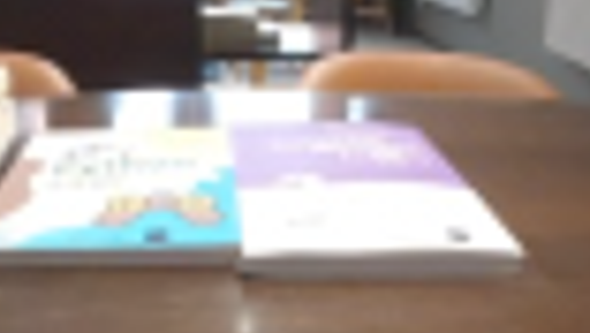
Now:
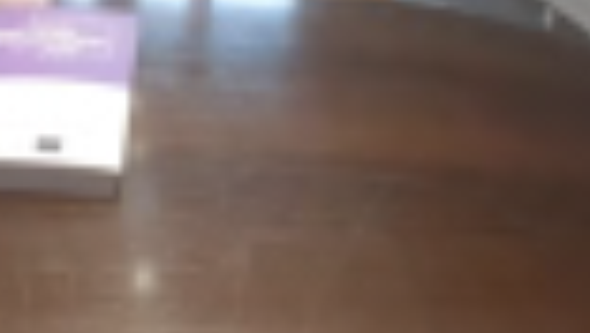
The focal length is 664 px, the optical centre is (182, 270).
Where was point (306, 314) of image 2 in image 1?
out of view
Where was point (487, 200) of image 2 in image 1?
out of view
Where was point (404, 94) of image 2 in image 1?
out of view
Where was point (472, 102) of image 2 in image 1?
out of view
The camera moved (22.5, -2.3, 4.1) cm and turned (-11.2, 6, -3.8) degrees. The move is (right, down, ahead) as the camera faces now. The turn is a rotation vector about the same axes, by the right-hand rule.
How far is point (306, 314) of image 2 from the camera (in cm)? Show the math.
Same point in image 1: out of view, so can't triangulate
Depth ~ 33.0 cm
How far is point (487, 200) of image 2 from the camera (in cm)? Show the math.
Same point in image 1: out of view, so can't triangulate
Depth ~ 43.0 cm
